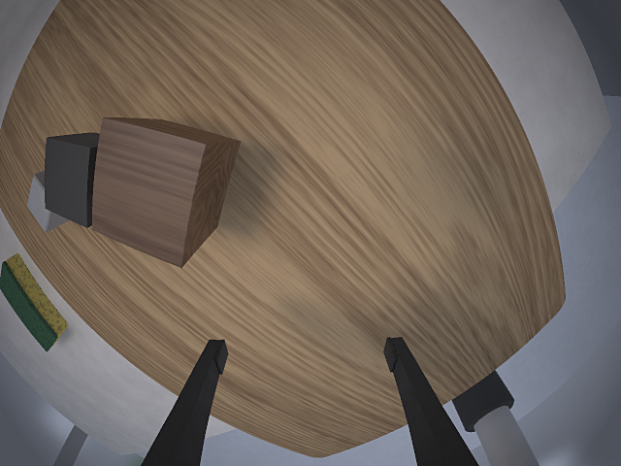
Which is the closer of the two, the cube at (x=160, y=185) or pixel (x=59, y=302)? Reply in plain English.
Pretty sure it's the cube at (x=160, y=185).
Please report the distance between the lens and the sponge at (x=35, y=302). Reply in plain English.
16.2 cm, roughly.
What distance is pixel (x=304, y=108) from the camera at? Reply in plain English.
Its depth is about 13.3 cm.
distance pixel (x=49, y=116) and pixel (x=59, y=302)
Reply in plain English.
Close to 19.6 cm.
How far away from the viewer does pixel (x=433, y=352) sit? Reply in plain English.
Its depth is about 20.5 cm.
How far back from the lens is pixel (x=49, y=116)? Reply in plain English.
It's roughly 11.8 cm from the lens.
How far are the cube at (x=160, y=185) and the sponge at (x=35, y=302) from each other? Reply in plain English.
Just about 27.4 cm.
